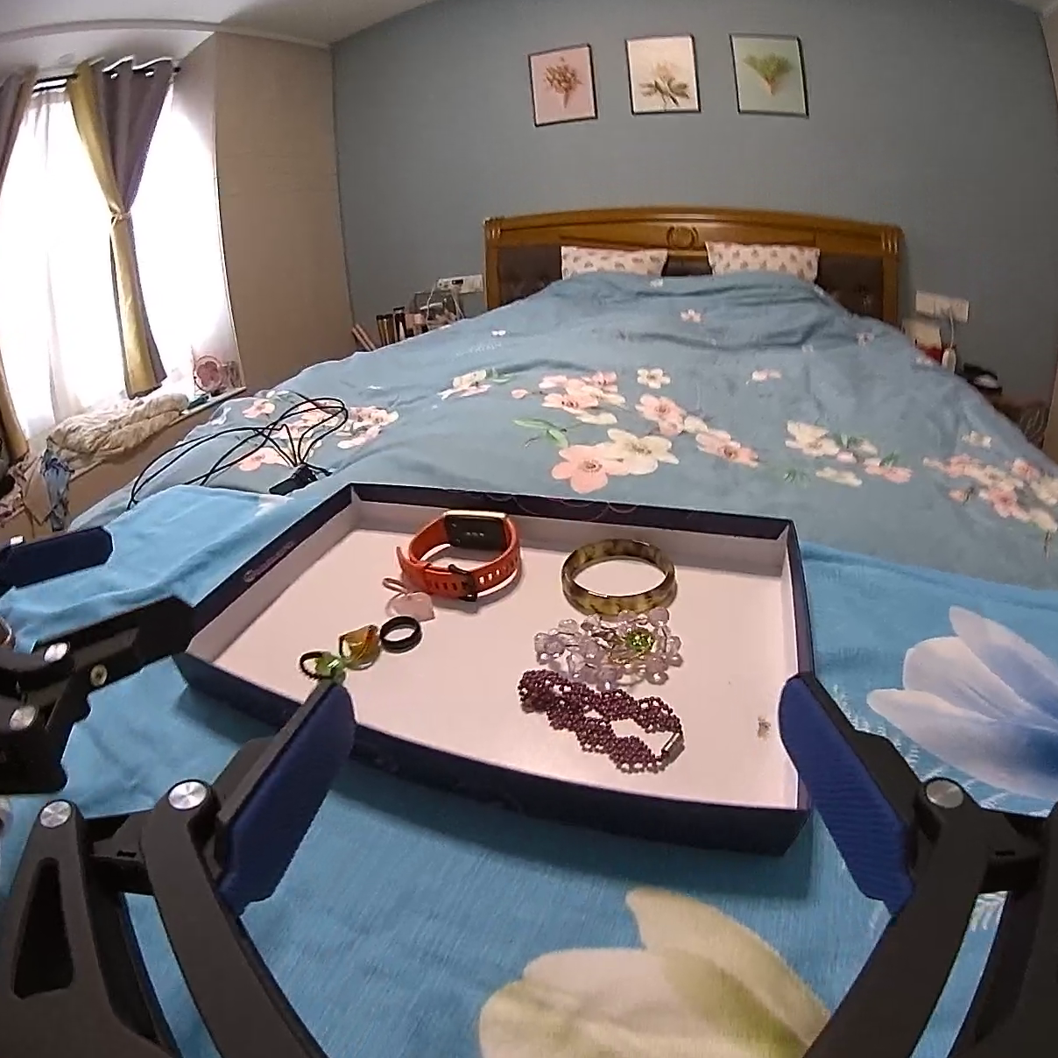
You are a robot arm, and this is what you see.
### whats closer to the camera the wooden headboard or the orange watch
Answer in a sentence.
Measured from the camera, the closer of the wooden headboard and the orange watch is the orange watch.

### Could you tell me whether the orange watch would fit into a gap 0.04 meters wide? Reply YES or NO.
NO

